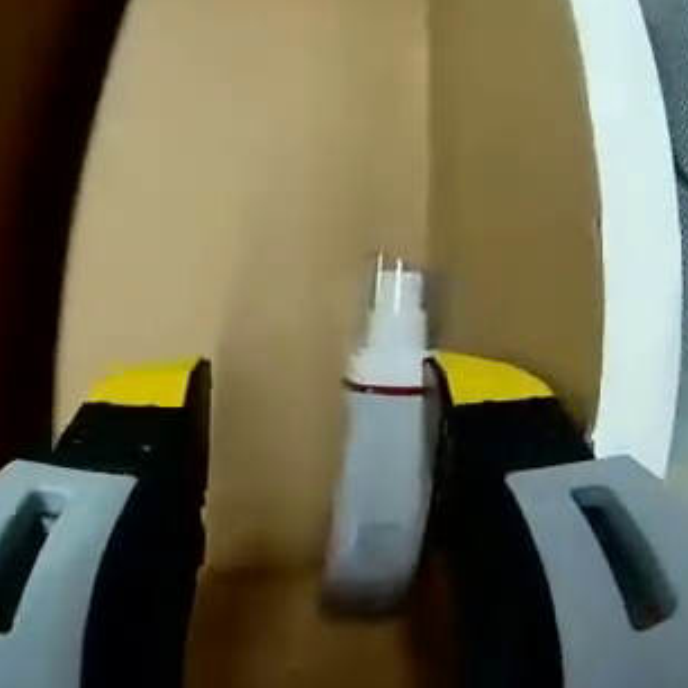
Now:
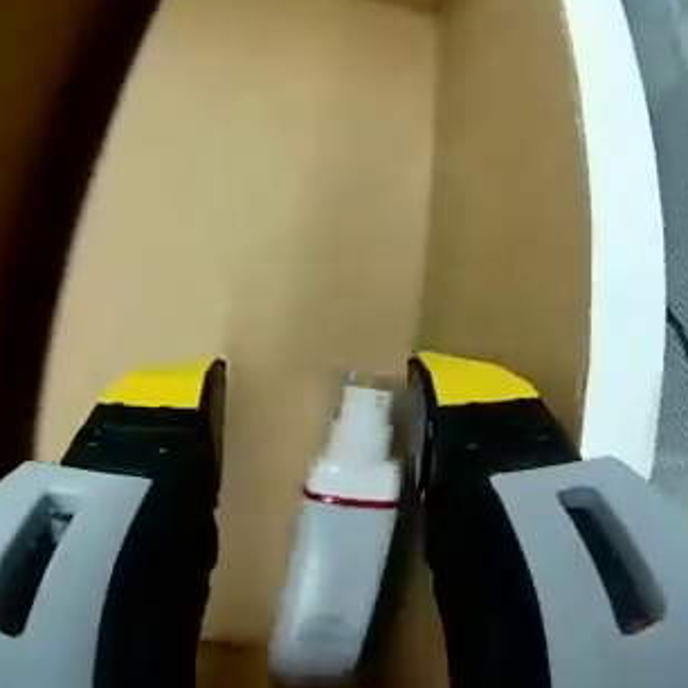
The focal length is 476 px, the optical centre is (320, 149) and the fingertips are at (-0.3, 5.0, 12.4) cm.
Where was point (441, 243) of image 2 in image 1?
[443, 150]
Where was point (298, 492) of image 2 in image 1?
[341, 385]
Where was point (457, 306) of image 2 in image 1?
[466, 233]
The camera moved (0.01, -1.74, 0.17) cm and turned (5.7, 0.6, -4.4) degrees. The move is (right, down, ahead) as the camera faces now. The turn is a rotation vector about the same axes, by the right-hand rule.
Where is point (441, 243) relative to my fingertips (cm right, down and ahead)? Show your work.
Match in image 1: (443, 150)
Lens distortion: too large to triangulate
Depth by eye ≈ 16.0 cm
Right of the camera ≈ 4.2 cm
Down from the camera ≈ 3.3 cm
Offset = (right, down, depth) - fingertips = (4.2, 3.3, 16.0) - (-0.3, 5.0, 12.4) = (4.5, -1.7, 3.6) cm
Is that point where the fingertips would close? no
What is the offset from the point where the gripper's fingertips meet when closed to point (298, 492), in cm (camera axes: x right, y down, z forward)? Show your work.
Match in image 1: (341, 385)
Lens distortion: too large to triangulate
Depth by eye ≈ 12.8 cm
Right of the camera ≈ -0.7 cm
Down from the camera ≈ 11.4 cm
Offset = (right, down, depth) - fingertips = (-0.7, 11.4, 12.8) - (-0.3, 5.0, 12.4) = (-0.4, 6.4, 0.4) cm
Is that point where the fingertips would close? no
